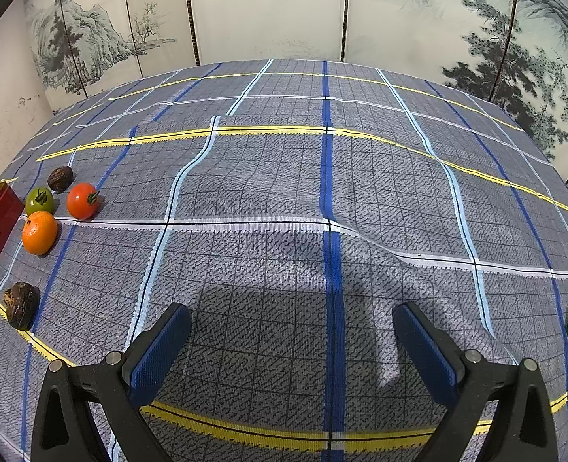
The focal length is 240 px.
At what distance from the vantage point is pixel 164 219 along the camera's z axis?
0.493 ft

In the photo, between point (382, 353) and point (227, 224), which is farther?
point (227, 224)

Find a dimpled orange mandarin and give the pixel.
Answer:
(38, 232)

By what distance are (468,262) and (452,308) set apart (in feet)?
0.13

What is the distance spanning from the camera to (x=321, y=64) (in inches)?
14.69

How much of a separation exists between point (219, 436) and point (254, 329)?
0.185 ft

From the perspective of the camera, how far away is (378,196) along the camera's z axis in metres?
0.16

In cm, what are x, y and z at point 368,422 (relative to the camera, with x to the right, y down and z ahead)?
(3.6, 8.3, 7.6)

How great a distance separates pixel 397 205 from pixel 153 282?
0.529ft

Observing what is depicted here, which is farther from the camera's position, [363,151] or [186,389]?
[363,151]

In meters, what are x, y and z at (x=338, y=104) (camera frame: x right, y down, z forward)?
(0.062, -0.148, 0.251)

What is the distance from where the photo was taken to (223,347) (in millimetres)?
102

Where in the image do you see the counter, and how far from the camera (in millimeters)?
(255, 172), 177 millimeters

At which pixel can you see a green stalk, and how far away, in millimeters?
(93,198), 150 millimeters

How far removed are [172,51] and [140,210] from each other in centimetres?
92.6

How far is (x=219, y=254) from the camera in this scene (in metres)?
0.13

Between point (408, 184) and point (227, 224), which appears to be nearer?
point (227, 224)

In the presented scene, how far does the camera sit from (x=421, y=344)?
2.88 inches

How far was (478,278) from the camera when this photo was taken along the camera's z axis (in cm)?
11.6

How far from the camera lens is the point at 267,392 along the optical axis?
0.291 feet
